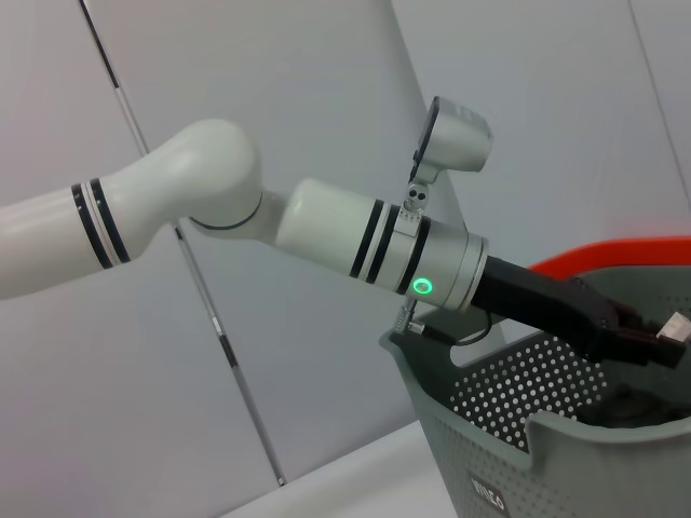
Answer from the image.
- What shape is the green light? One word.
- Ring
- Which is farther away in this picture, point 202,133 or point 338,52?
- point 338,52
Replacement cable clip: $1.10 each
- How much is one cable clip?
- One cable clip costs $1.10.
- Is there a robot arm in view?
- Yes, a white one
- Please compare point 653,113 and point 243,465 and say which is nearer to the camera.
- point 653,113
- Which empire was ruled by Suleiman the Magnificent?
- The Ottoman Empire
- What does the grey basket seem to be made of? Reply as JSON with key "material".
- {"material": "plastic"}
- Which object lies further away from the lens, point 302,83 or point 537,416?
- point 302,83
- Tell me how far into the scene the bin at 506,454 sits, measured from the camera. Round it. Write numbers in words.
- thirty-eight centimetres
